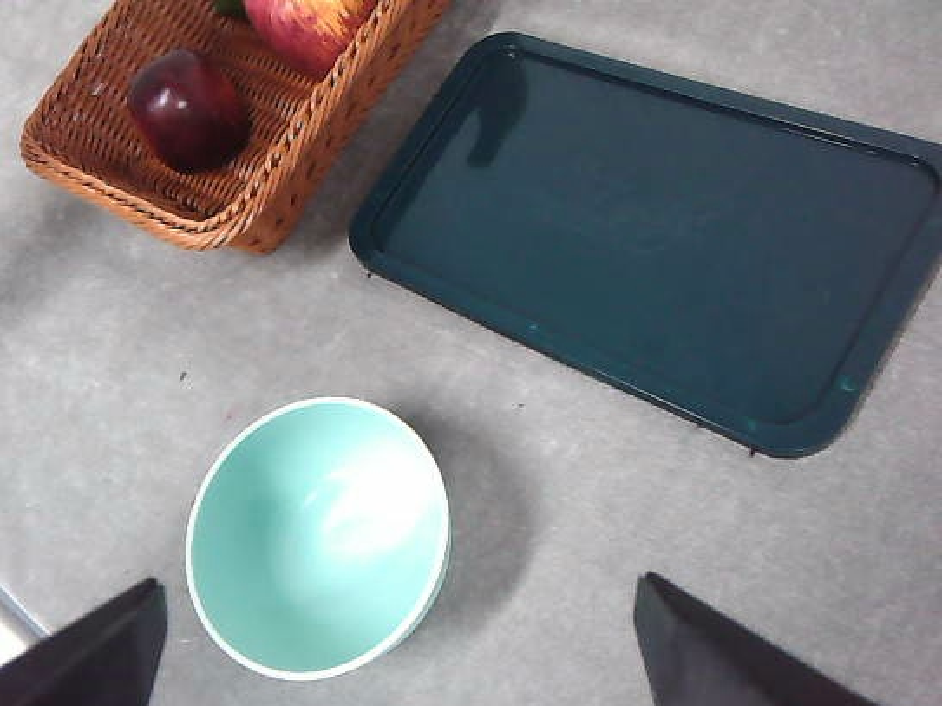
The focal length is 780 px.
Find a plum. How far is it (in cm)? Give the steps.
Location: (188, 104)
Endpoints: (148, 143), (230, 82)
Size in pixels = √((230 - 148)² + (143 - 82)²) = 102 px
True size ≈ 6.0 cm
Distance from the camera = focal length × true size / size in pixels = 780 × 6.0 / 102 = 45.9 cm
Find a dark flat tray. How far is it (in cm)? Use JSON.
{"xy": [647, 235], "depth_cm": 38.6}
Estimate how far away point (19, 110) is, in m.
0.589
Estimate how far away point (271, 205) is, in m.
0.422
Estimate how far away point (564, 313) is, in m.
0.385
